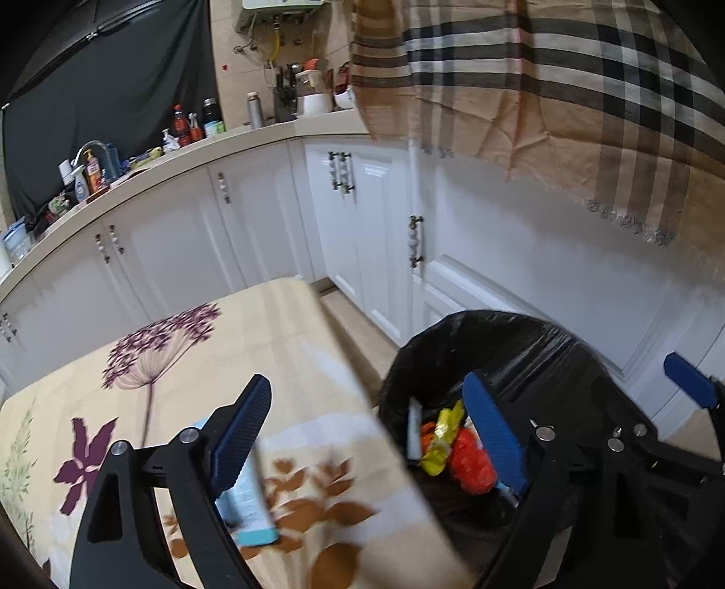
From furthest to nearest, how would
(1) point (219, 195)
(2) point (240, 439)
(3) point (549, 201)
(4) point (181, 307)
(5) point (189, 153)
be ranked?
1. (4) point (181, 307)
2. (1) point (219, 195)
3. (5) point (189, 153)
4. (3) point (549, 201)
5. (2) point (240, 439)

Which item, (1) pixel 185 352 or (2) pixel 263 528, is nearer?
(2) pixel 263 528

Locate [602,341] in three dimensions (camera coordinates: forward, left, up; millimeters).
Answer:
(281, -331, -53)

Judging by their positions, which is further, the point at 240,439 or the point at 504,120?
the point at 504,120

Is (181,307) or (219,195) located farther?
(181,307)

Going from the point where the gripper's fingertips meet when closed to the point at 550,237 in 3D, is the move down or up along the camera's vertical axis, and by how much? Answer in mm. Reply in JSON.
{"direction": "up", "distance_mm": 125}

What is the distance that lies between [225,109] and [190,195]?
69.8cm

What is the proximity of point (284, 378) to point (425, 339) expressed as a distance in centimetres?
17.8

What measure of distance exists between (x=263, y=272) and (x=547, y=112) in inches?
42.40

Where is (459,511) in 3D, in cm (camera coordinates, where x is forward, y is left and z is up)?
(18.6, -8.3, -18.4)

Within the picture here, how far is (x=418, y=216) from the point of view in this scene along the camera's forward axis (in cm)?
54.1

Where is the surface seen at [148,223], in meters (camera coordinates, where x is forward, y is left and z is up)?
(0.704, 0.745, 0.277)

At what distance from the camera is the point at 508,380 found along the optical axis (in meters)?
0.316

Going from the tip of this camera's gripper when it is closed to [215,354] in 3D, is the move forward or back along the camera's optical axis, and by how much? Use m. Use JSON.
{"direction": "forward", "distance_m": 0.085}

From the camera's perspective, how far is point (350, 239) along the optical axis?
0.878m

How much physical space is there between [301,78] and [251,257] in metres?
0.814

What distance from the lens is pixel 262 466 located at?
0.457 ft

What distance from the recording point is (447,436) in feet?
0.863

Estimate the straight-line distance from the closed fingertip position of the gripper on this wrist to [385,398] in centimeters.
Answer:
13.8

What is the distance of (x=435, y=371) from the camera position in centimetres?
33.5

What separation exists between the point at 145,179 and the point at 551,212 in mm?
1044

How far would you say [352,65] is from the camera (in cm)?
31.5

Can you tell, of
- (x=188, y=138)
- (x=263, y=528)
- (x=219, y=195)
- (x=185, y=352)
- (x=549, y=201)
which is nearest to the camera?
(x=263, y=528)

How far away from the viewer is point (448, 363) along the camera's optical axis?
0.341 m

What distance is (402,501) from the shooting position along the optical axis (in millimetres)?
119

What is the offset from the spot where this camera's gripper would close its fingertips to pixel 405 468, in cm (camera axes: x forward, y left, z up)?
(0.6, -2.3, -5.8)

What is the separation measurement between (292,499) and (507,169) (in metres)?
0.354
